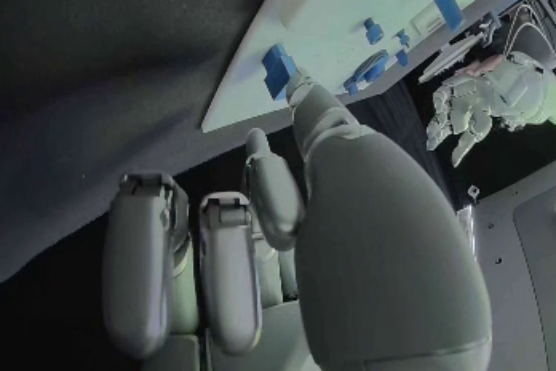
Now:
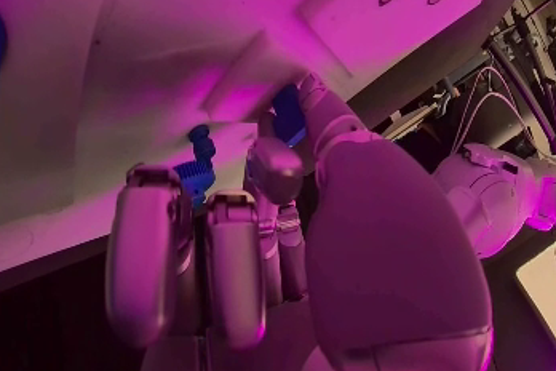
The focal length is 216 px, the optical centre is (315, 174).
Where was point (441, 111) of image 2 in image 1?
[488, 40]
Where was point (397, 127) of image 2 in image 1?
[445, 56]
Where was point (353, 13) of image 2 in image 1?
out of view
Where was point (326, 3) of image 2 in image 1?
out of view
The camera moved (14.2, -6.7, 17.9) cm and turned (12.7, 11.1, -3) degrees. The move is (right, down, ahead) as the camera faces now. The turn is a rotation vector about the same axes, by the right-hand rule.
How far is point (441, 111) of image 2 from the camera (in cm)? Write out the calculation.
Match in image 1: (488, 40)
Lens distortion: too large to triangulate
Estimated depth ≈ 120.6 cm
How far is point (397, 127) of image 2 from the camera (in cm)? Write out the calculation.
Match in image 1: (445, 56)
Lens distortion: too large to triangulate
Estimated depth ≈ 149.5 cm
